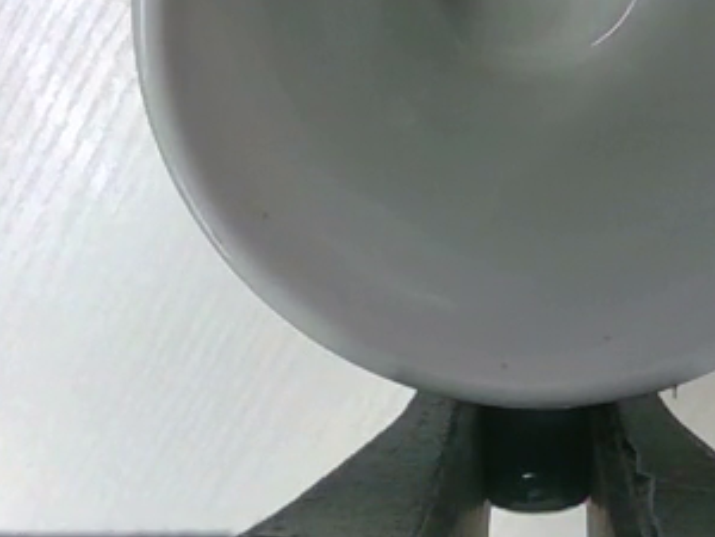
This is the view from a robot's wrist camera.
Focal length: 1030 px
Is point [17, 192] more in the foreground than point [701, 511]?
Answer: Nope
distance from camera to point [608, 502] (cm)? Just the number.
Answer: 8.7
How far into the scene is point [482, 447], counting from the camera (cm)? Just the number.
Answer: 11.2
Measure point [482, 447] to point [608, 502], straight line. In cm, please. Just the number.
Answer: 2.6
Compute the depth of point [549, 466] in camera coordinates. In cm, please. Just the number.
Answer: 12.1
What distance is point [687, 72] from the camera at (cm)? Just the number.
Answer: 11.8
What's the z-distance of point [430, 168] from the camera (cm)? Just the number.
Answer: 12.0
